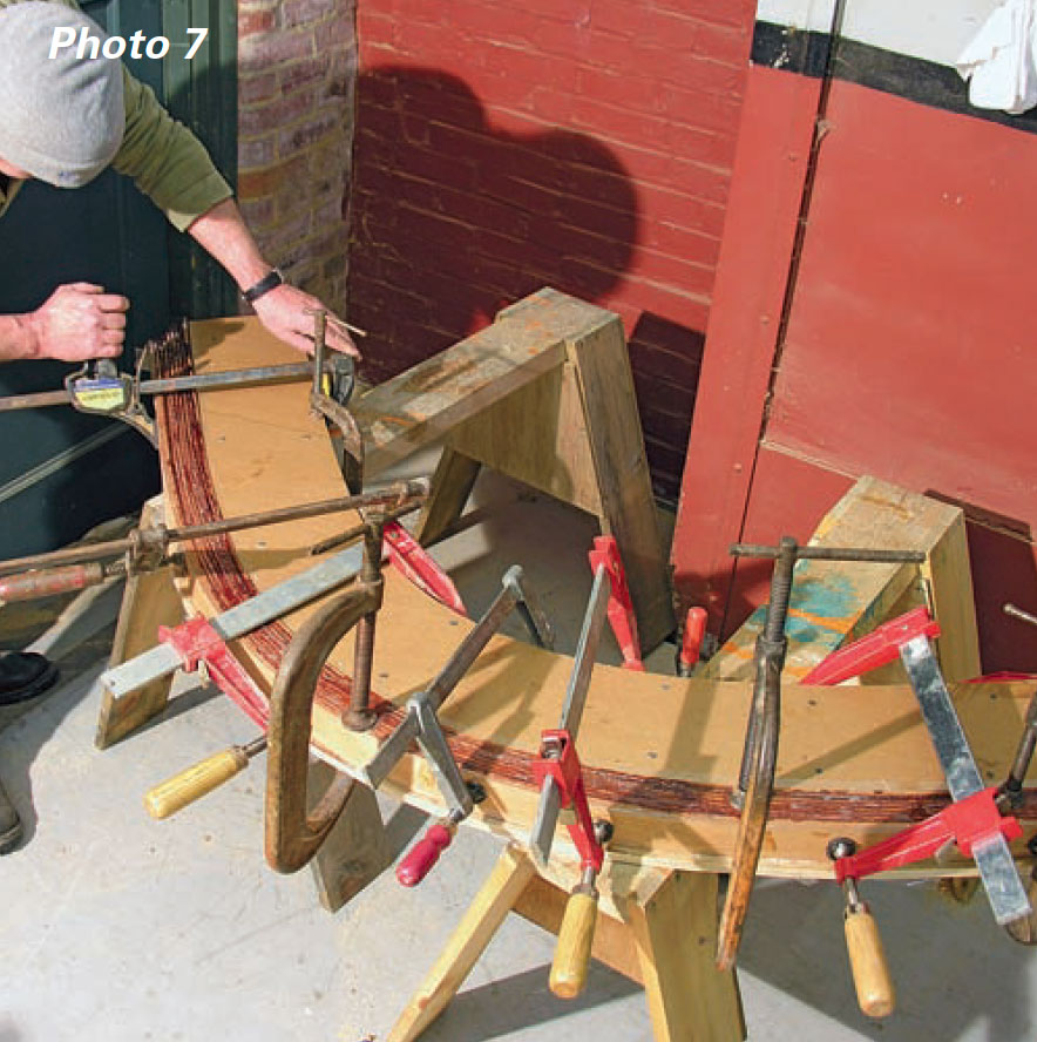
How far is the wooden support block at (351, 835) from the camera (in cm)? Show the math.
Opposite edges: (325, 764), (330, 912)
Physical size ≈ 38.6 cm
Size in the image = √((330 − 325)² + (912 − 764)²) = 148 px
Focal length ≈ 1450 px
Depth = focal length × physical size ÷ size in the image = 1450 × 38.6 ÷ 148 = 378.2 cm
